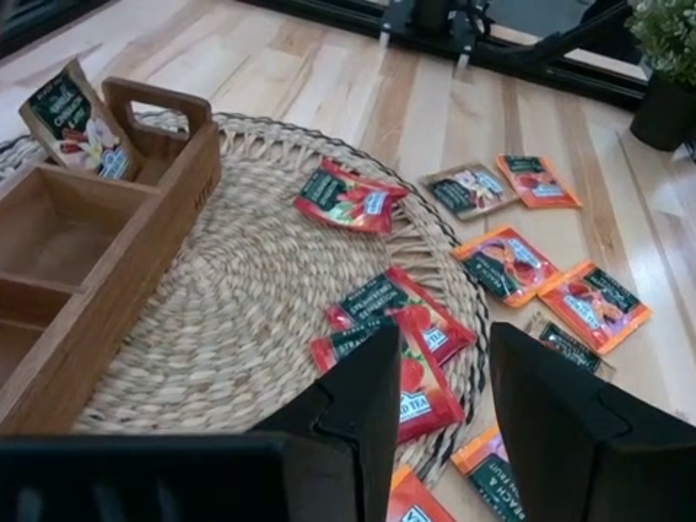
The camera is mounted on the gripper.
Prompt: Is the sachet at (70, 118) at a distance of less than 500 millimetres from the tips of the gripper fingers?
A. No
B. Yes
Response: B

